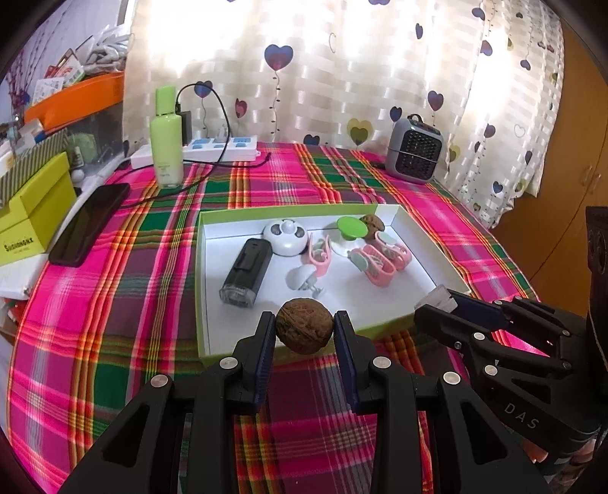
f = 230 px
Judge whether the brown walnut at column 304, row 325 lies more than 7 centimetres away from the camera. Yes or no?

yes

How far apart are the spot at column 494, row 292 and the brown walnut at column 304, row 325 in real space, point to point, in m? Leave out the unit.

0.298

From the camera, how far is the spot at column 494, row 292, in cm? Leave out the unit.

24.4

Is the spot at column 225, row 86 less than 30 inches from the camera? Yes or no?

yes

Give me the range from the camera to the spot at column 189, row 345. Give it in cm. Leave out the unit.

15.2

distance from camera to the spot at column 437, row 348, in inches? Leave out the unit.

7.0

